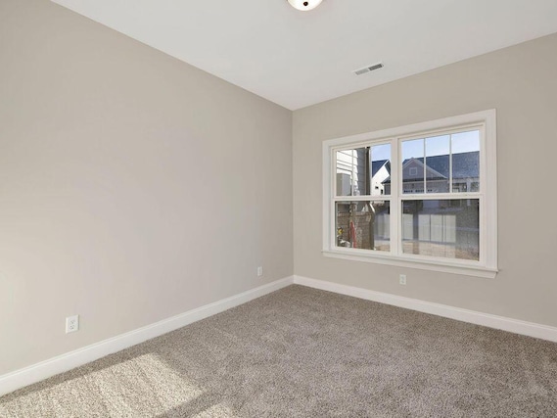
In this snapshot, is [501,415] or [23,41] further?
[23,41]

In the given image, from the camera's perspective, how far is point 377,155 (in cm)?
348

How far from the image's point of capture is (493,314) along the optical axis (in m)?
2.58

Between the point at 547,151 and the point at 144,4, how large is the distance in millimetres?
3558

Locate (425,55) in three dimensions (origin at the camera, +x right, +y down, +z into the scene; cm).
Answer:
(147, -153, 264)

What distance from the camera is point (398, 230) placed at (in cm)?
326

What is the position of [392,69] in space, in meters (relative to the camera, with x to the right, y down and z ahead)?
(1.24, -1.53, 2.91)

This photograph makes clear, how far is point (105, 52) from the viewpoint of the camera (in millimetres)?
2309

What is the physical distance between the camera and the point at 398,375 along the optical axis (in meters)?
1.92

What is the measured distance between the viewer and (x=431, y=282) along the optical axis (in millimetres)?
2965

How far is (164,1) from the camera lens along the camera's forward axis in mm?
2032

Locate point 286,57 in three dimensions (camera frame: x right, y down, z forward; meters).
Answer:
(0.08, -1.52, 2.72)

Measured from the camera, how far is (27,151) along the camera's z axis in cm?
195

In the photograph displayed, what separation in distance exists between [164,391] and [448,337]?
2.40 metres

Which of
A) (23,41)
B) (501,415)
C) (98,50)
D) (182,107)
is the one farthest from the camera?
(182,107)

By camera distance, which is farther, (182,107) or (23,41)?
(182,107)

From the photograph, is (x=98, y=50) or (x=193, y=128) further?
(x=193, y=128)

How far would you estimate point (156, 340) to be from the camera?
8.34ft

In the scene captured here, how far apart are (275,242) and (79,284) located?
90.3 inches

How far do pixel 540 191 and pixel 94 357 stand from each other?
13.4ft

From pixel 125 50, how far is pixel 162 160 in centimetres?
97

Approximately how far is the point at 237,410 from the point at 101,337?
4.52ft

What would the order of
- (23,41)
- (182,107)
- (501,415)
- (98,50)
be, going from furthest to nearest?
(182,107)
(98,50)
(23,41)
(501,415)
